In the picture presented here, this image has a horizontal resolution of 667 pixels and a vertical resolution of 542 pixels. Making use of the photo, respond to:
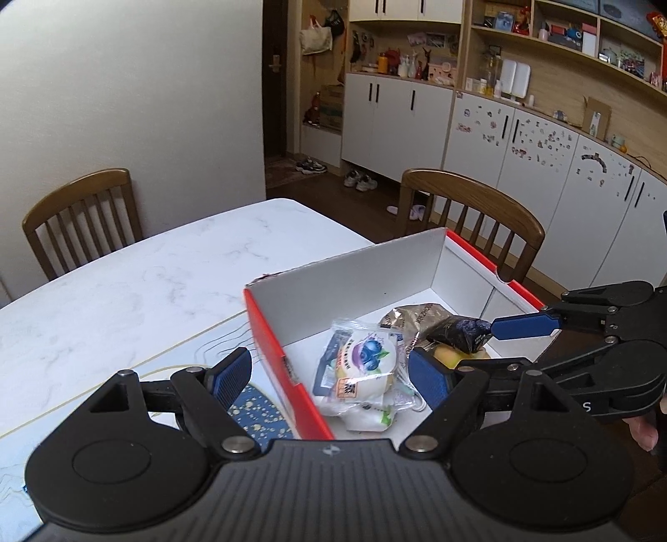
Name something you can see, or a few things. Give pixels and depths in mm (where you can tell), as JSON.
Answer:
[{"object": "blueberry pastry packet", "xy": [365, 359], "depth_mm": 267}, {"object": "patterned mat", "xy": [246, 400]}, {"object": "red-edged white box", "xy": [359, 267], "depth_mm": 363}, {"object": "black snack packet", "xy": [459, 329], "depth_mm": 301}]

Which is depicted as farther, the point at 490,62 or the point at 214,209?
the point at 490,62

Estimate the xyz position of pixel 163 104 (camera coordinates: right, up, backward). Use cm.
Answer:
(-61.5, 63.4, -89.2)

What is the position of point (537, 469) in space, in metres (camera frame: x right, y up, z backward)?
(0.040, -0.037, -0.041)

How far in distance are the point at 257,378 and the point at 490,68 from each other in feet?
7.387

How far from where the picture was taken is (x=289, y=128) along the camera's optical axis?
295.1cm

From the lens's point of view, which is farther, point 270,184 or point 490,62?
point 270,184

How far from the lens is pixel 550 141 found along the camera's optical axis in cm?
127.5

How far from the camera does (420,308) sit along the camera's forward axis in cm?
36.2

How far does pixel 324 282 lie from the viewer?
0.347 m

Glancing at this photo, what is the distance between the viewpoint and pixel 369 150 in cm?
234.9

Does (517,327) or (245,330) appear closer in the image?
(517,327)

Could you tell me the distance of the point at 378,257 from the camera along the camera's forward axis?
1.213 ft

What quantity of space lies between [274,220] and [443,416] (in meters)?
0.581

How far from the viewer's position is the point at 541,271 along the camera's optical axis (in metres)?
1.617

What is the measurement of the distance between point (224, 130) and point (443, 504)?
133.6 cm

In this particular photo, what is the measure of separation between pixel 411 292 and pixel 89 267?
58.5 centimetres

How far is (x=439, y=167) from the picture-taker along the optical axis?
1.925 m
